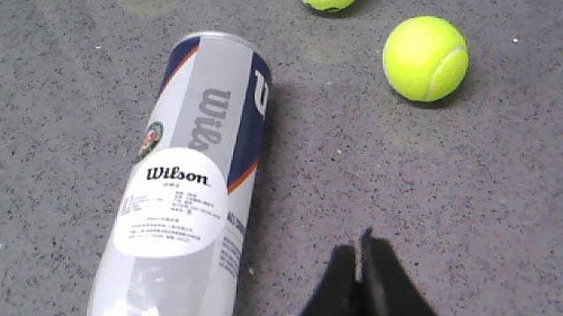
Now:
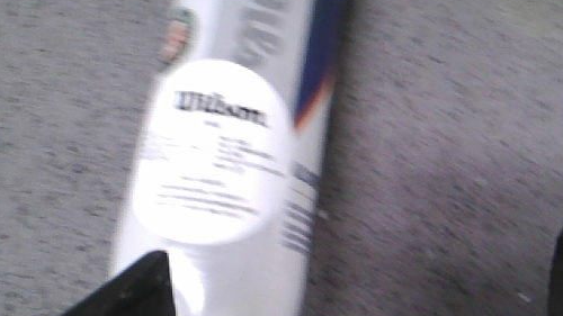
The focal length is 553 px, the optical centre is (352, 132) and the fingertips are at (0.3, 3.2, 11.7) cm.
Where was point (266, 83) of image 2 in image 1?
[210, 160]
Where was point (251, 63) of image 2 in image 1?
[200, 148]
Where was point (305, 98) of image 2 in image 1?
[237, 173]
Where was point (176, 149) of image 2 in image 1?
[146, 202]
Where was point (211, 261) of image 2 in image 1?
[166, 269]
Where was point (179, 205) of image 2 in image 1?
[145, 235]
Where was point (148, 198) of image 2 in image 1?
[123, 234]
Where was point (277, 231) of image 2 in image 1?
[215, 252]
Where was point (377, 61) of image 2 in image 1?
[292, 163]
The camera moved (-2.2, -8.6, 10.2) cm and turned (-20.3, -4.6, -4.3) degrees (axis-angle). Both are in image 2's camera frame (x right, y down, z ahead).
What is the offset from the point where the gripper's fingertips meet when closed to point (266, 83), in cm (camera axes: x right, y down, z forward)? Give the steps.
Same point in image 1: (210, 160)
Lens distortion: small
With the camera's turn undone = (210, 160) rotated by (20.3, 4.6, 4.3) degrees = (257, -50)
Parallax in y = -50 - 83 = -133 px
Pixels from centre = -50 - 132 = -182 px
Depth = (focal length * move down - pixels from centre * move ahead) / parallax = (553 * (-8.6) - (-182) * 10.2) / (-133) = (-4755.8 - (-1856.4)) / (-133) = -2899.4 / (-133) = 21.8 cm
Right of the camera = (x - centre x) * depth / focal length = (266 - 352) * 21.8 / 553 = -3.4 cm
Down from the camera = (y - centre y) * depth / focal length = (83 - 132) * 21.8 / 553 = -1.9 cm
From the fingertips = (right, down, depth) - fingertips = (-3.4, -1.9, 21.8) - (0.3, 3.2, 11.7) = (-3.7, -5.1, 10.1) cm
Between the fingers? no
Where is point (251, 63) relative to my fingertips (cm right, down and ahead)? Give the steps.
Same point in image 1: (200, 148)
Lens distortion: small
With the camera's turn undone = (200, 148) rotated by (20.3, 4.6, 4.3) degrees = (247, -63)
Parallax in y = -63 - 63 = -126 px
Pixels from centre = -63 - 132 = -195 px
Depth = (focal length * move down - pixels from centre * move ahead) / parallax = (553 * (-8.6) - (-195) * 10.2) / (-126) = (-4755.8 - (-1989)) / (-126) = -2766.8 / (-126) = 22.0 cm
Right of the camera = (x - centre x) * depth / focal length = (251 - 352) * 22.0 / 553 = -4.0 cm
Down from the camera = (y - centre y) * depth / focal length = (63 - 132) * 22.0 / 553 = -2.7 cm
From the fingertips = (right, down, depth) - fingertips = (-4.0, -2.7, 22.0) - (0.3, 3.2, 11.7) = (-4.3, -5.9, 10.3) cm
Between the fingers? no
